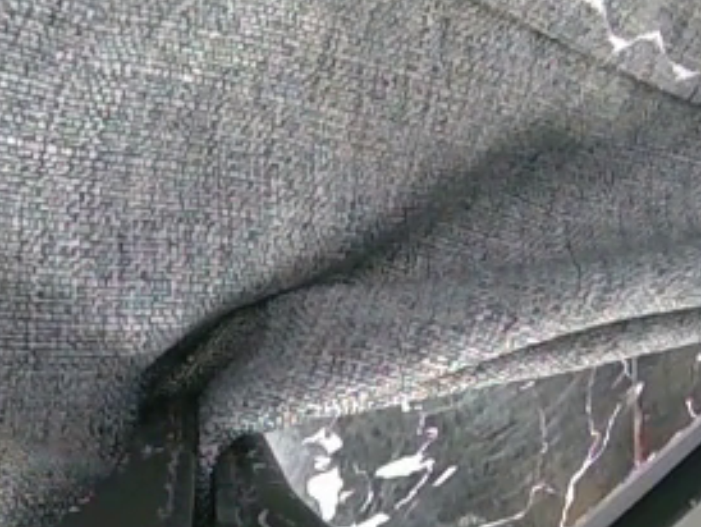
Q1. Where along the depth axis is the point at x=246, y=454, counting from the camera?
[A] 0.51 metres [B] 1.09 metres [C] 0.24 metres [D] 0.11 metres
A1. [D]

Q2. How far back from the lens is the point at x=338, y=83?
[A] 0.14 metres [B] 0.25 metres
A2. [A]

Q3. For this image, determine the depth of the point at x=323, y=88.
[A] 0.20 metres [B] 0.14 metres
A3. [B]

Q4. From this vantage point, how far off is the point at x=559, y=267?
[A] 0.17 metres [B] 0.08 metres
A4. [A]

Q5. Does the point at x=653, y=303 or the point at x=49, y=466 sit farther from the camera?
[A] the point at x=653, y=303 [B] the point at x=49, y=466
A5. [A]

